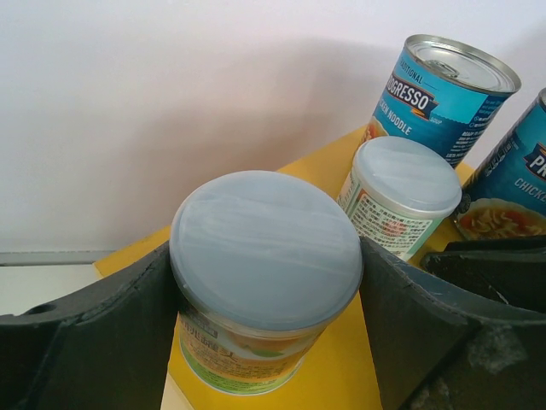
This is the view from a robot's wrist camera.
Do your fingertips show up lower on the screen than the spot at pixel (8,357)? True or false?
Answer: False
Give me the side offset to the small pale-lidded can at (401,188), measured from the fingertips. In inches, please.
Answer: Right: 3.0 inches
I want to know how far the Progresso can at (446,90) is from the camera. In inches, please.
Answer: 8.5 inches
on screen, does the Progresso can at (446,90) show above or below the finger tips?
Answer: Above
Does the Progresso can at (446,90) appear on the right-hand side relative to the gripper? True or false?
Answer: True
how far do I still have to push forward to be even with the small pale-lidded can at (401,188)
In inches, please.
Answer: 2.0 inches
